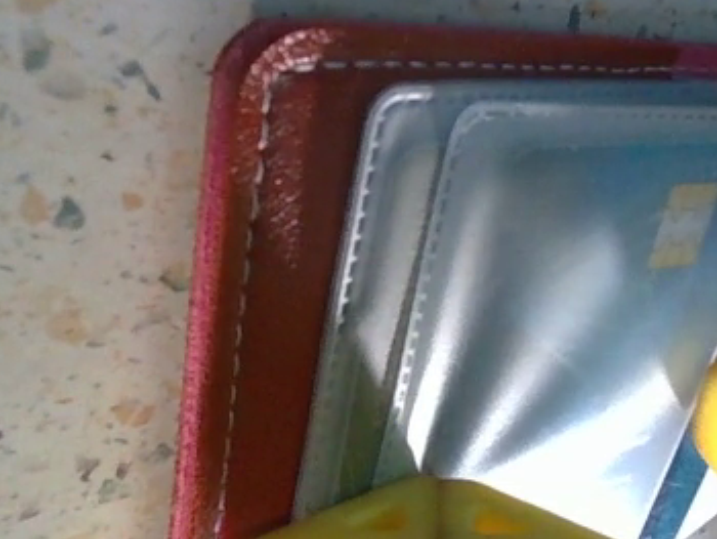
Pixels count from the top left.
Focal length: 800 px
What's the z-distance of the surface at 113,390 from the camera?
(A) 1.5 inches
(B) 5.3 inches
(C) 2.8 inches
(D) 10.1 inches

C

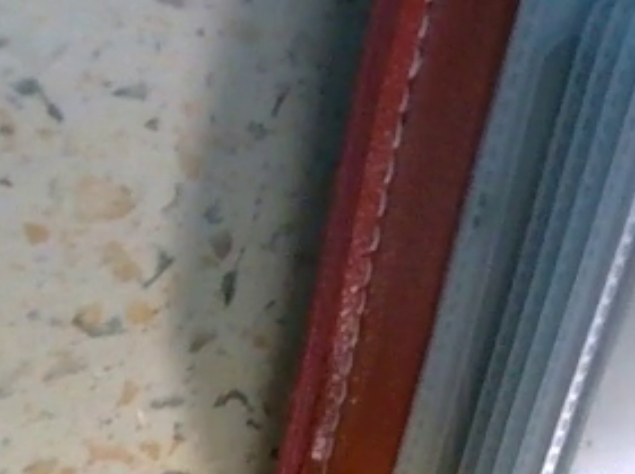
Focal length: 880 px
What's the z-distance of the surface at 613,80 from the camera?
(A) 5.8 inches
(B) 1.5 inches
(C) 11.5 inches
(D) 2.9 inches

D

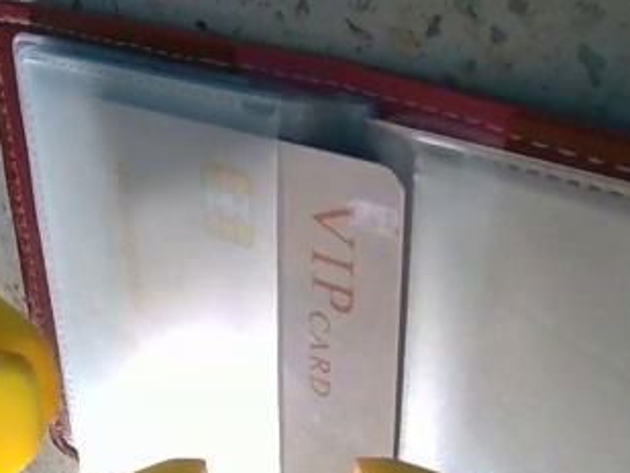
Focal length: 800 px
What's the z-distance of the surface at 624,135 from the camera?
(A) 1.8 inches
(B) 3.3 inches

B

